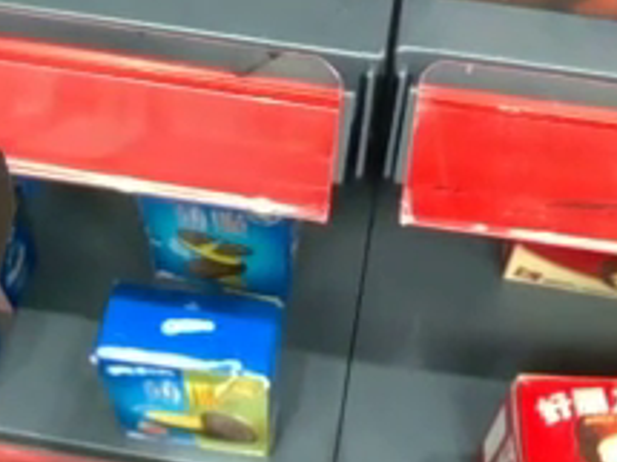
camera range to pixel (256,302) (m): 0.52
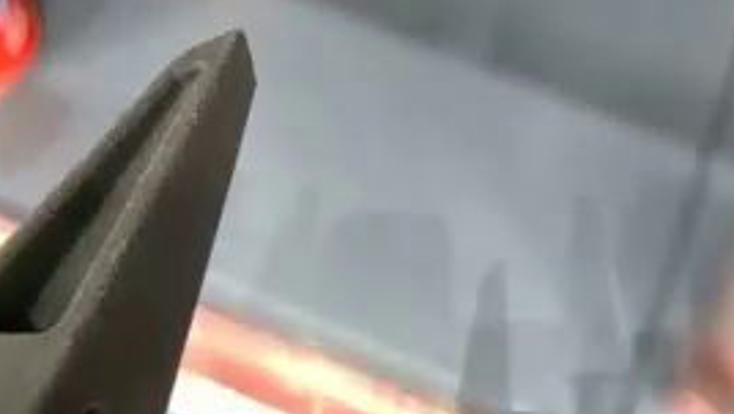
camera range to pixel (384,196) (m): 0.37
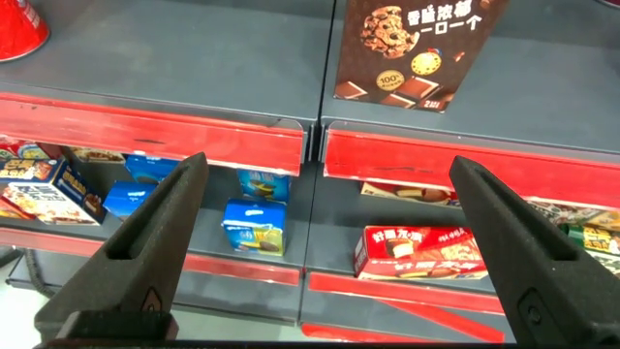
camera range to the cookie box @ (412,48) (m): 0.21
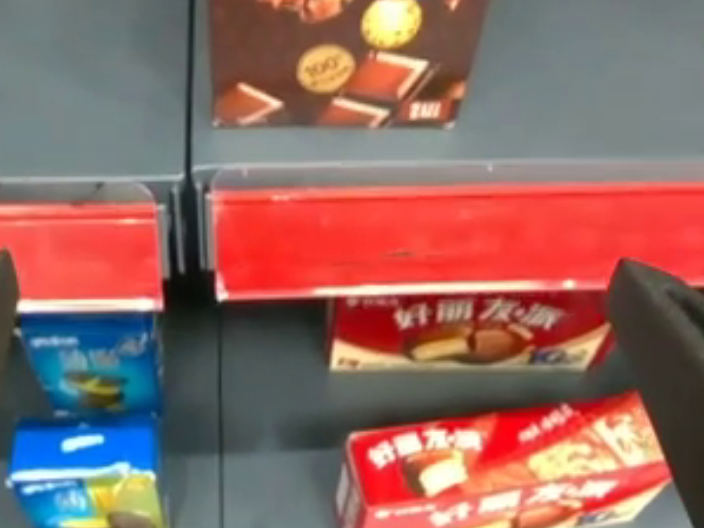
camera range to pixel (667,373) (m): 0.11
